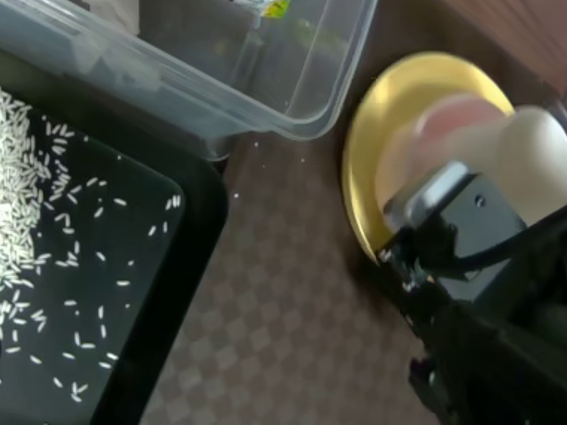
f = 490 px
Operator: find the forward offset of the shallow black tray at (x=157, y=172) from the fingertips along the gripper's axis
Answer in meters. Use a full sentence.
Robot: The shallow black tray at (x=157, y=172) lies ahead of the gripper tips, along the gripper axis, by 0.183 m.
Operator: Is the gripper more to the left than the yellow plate at (x=433, y=75) is? Reply YES or NO.
Robot: YES
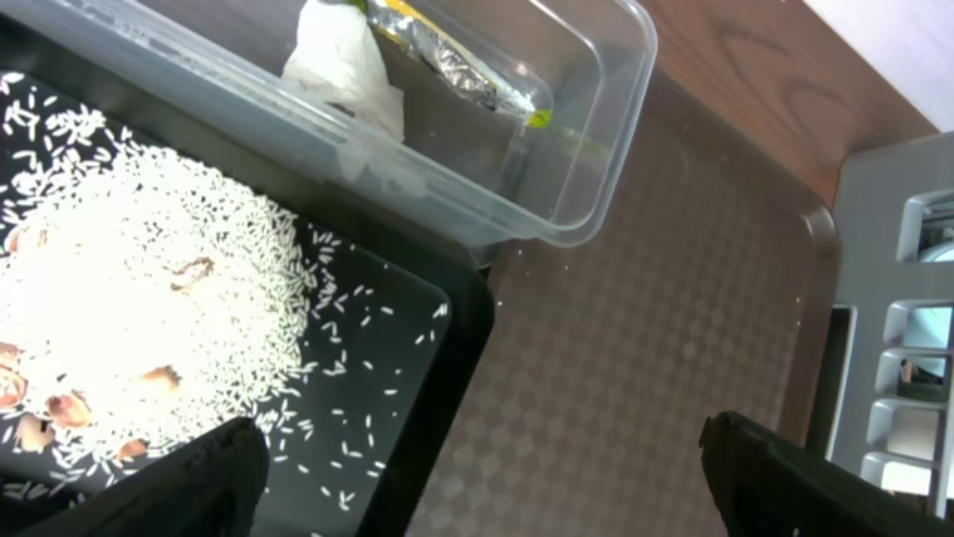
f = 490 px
Operator: find the forward offset of the black tray at (x=415, y=281) from the fingertips along the gripper's axis
Answer in meters. Use a full sentence.
Robot: The black tray at (x=415, y=281) lies ahead of the gripper tips, along the gripper axis, by 0.181 m.
Operator: Is the gripper more to the left than the white tissue at (x=336, y=69) is? Reply YES or NO.
Robot: NO
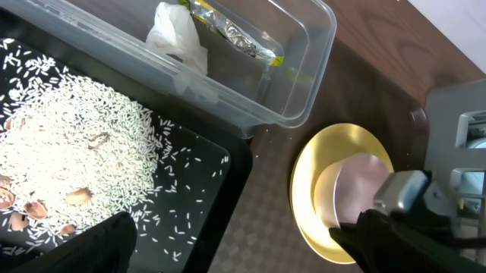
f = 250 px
Operator: find the forward offset of the black tray at (x=211, y=143) from the fingertips along the gripper's axis
Answer in meters. Use a full sentence.
Robot: The black tray at (x=211, y=143) lies ahead of the gripper tips, along the gripper axis, by 0.180 m.
Operator: Is the gripper more to the left than the white tissue at (x=172, y=37) is? Reply YES or NO.
Robot: NO
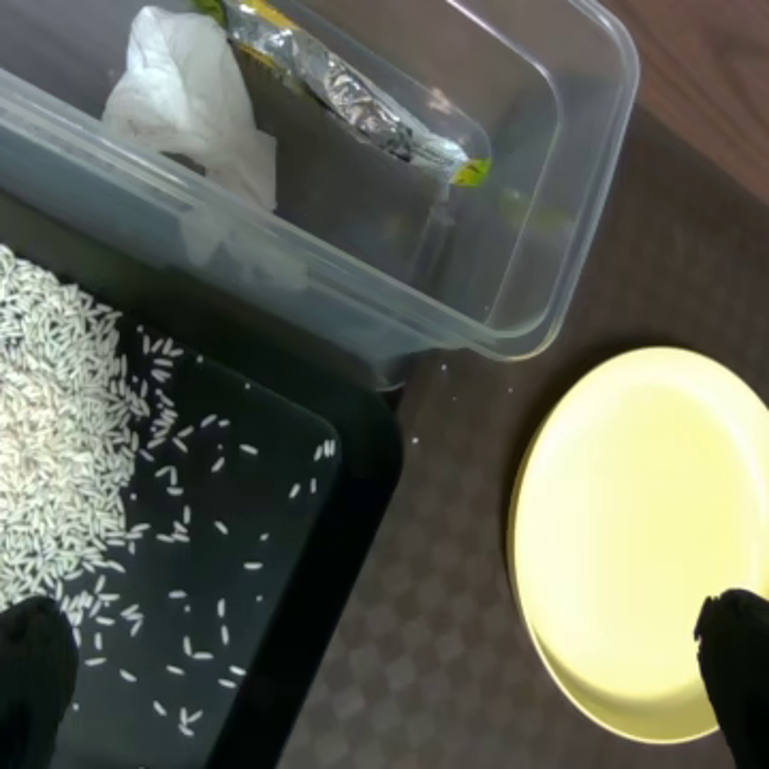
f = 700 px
Operator: find the forward offset of the black tray at (x=244, y=381) from the fingertips along the gripper's axis
Answer in meters. Use a full sentence.
Robot: The black tray at (x=244, y=381) lies ahead of the gripper tips, along the gripper axis, by 0.179 m.
Operator: Is the gripper more to the left than the white tissue at (x=178, y=110) is? Reply YES or NO.
Robot: NO
